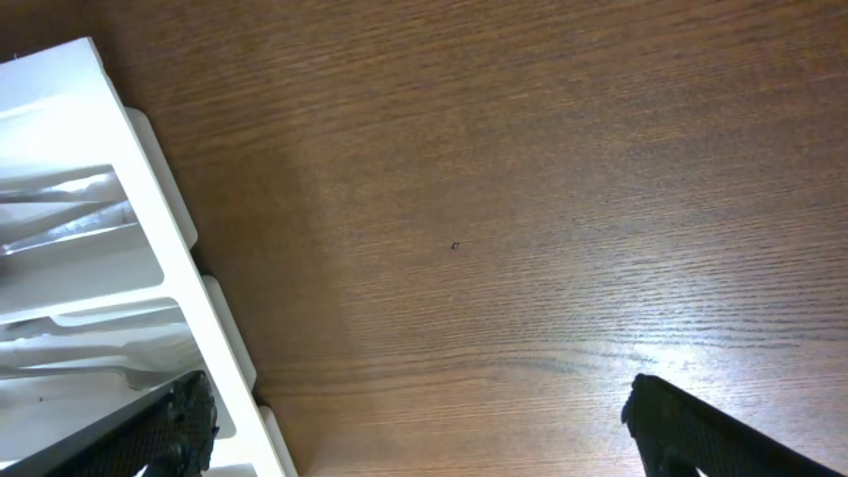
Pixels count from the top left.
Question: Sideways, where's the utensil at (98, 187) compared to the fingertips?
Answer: left 7.7 in

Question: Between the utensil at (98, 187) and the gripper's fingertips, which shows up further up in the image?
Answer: the utensil at (98, 187)

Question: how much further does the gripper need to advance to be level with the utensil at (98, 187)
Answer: about 6.8 in

